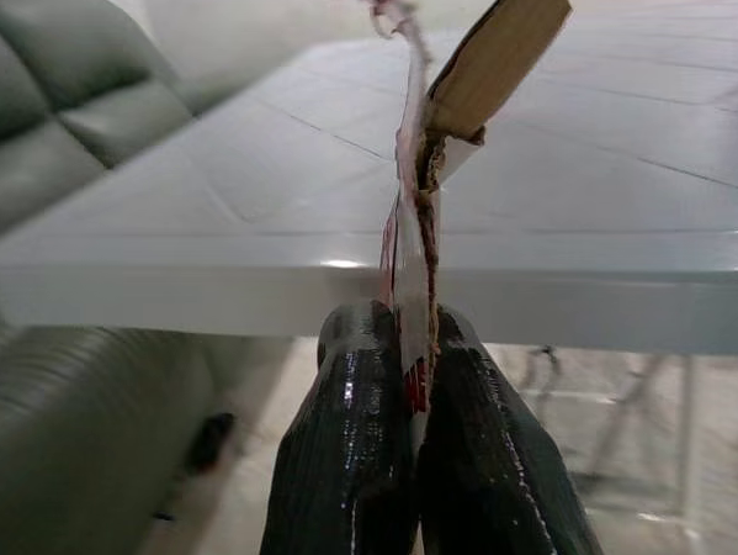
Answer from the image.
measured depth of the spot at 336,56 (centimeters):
78.7
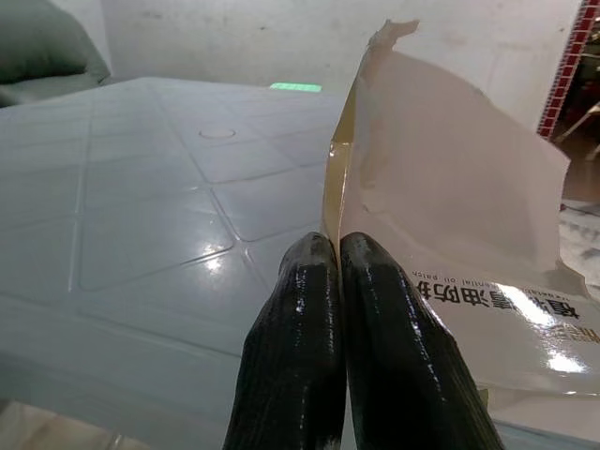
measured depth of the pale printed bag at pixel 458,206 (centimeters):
16.6
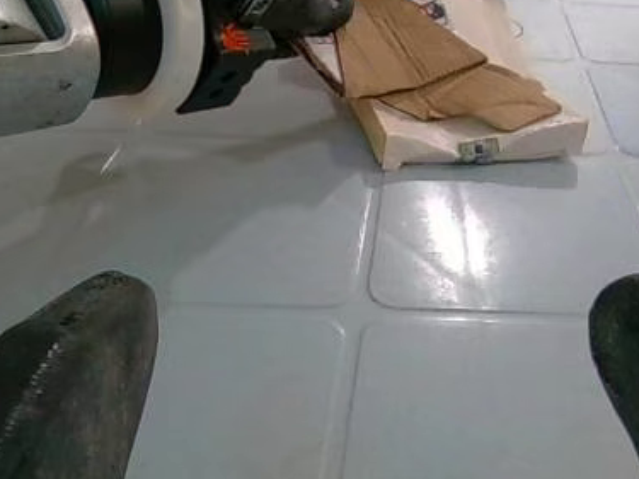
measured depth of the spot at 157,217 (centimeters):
24.8
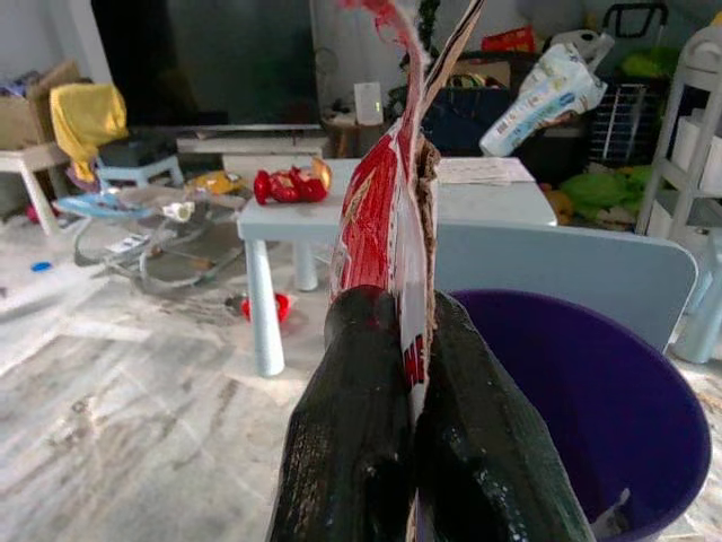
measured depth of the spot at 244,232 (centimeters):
103.8
